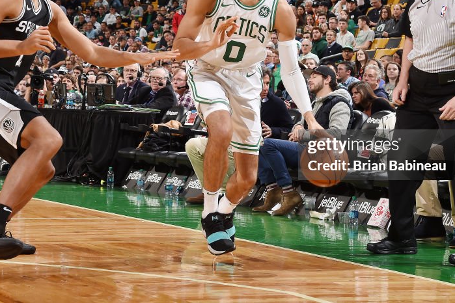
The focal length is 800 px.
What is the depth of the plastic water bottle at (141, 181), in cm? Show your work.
Opposite edges: (141, 170), (139, 192)
Actual span: about 28.2 cm
Span in pixels = sqrt((141 - 139)^2 + (192 - 170)^2) = 22 px
Distance from the camera = focal length * actual span / span in pixels = 800 * 28.2 / 22 = 1025.5 cm
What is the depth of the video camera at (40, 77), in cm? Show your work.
Opposite edges: (30, 78), (52, 78)
Actual span: about 26.1 cm
Span in pixels = 52 - 30 = 22 px
Distance from the camera = focal length * actual span / span in pixels = 800 * 26.1 / 22 = 949.1 cm
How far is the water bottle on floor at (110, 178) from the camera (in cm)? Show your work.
Opposite edges: (110, 166), (110, 188)
Actual span: about 27.3 cm
Span in pixels = 188 - 166 = 22 px
Distance from the camera = focal length * actual span / span in pixels = 800 * 27.3 / 22 = 992.7 cm
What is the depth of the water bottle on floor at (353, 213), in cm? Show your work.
Opposite edges: (353, 196), (353, 226)
Actual span: about 27.3 cm
Span in pixels = 226 - 196 = 30 px
Distance from the camera = focal length * actual span / span in pixels = 800 * 27.3 / 30 = 728.0 cm
